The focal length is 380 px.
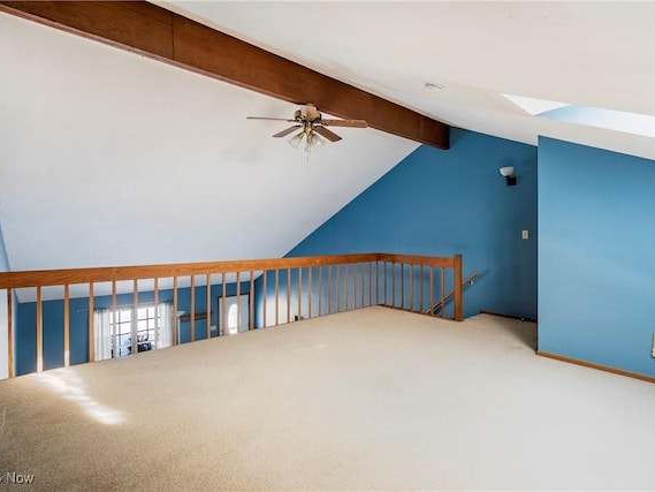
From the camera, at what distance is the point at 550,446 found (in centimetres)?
195

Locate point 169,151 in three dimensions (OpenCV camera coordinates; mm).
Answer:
(-1871, -1123, 4531)

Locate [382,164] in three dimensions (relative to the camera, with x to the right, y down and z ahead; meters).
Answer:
(0.97, -1.43, 6.53)

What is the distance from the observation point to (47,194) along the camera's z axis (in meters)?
4.60

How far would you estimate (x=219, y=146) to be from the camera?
4.77m

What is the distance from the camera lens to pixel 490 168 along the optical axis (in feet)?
17.3

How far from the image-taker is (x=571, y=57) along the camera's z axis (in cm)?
122

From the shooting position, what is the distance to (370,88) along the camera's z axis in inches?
160

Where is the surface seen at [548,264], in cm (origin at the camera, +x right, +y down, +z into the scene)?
(198, 16, 330)

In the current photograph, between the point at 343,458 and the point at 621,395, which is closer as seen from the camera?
the point at 343,458

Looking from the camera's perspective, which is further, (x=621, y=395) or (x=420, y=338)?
(x=420, y=338)

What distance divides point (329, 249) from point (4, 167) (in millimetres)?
5375

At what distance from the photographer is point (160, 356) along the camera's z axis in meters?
3.28

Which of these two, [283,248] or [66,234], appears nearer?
[66,234]

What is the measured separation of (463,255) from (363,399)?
375cm

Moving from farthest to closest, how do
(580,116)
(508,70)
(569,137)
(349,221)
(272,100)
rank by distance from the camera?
1. (349,221)
2. (272,100)
3. (569,137)
4. (580,116)
5. (508,70)

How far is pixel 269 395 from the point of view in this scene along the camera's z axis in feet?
8.26

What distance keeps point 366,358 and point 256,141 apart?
10.3 ft

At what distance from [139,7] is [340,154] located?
3.47m

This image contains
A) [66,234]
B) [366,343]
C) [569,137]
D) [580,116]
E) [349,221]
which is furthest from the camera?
[349,221]

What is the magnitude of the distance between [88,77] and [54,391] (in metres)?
2.56

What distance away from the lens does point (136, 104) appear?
376 centimetres

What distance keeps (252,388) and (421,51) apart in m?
2.29
